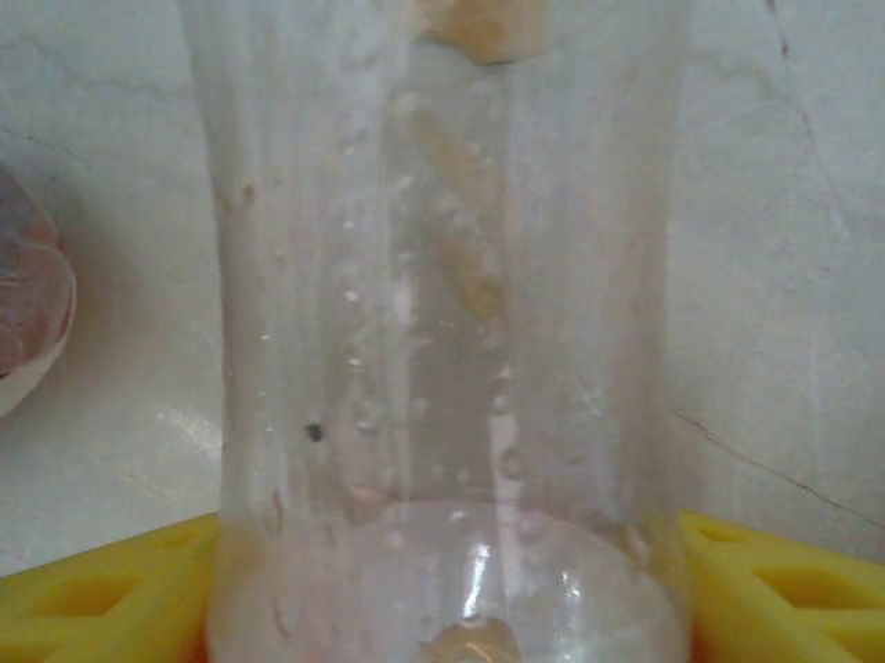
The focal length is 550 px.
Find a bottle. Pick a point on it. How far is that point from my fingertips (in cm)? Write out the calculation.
Where the fingertips would meet: pixel (444, 538), depth ≈ 9.3 cm
Bottle: pixel (440, 171), depth ≈ 9.5 cm
Ahead = object depth - fingertip depth = 9.5 - 9.3 = 0.2 cm
Right of the fingertips ≈ -0.1 cm
Down from the fingertips ≈ -6.3 cm
Straight-line distance = √(ahead² + right² + down²) = √(0.2² + (-0.1)² + (-6.3)²) = 6.3 cm
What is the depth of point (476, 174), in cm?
9.5
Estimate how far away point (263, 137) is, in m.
0.100
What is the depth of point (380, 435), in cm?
10.4
